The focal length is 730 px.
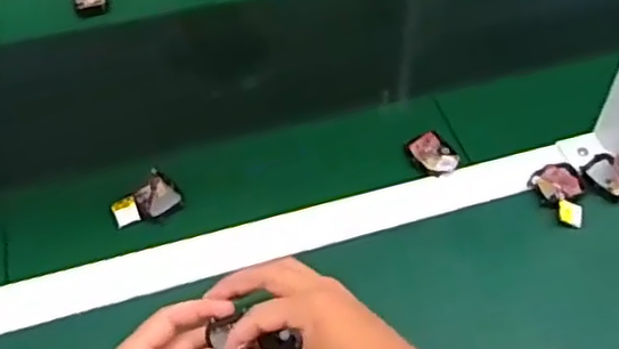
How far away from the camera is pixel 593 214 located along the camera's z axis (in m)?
0.605

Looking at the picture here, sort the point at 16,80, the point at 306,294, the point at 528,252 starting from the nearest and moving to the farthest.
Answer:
the point at 306,294, the point at 528,252, the point at 16,80

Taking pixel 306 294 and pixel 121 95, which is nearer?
pixel 306 294

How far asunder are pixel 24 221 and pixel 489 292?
0.390m

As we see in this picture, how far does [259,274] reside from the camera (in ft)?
1.657

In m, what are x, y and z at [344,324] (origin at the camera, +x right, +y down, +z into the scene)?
(0.023, 0.094, 0.466)

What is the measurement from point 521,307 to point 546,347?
0.034 m

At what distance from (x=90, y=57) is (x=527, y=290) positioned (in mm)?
529

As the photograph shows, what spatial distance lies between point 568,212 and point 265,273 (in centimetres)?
27.2

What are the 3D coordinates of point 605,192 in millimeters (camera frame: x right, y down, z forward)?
(255, 15, 615)

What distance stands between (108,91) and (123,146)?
0.210 ft

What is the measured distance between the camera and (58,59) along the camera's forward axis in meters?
0.801

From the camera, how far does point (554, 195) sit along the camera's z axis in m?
0.615

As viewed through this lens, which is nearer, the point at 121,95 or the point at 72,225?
the point at 72,225

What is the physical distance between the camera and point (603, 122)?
64.6 centimetres

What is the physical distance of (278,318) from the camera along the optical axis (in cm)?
47.5

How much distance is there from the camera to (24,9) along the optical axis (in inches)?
31.01

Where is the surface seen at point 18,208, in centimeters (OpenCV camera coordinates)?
(-24.7, 2.8, 63.5)

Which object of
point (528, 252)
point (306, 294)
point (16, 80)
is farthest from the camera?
point (16, 80)

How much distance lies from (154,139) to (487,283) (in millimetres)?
440

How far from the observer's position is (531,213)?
0.601 metres

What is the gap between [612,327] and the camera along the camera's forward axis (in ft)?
1.770
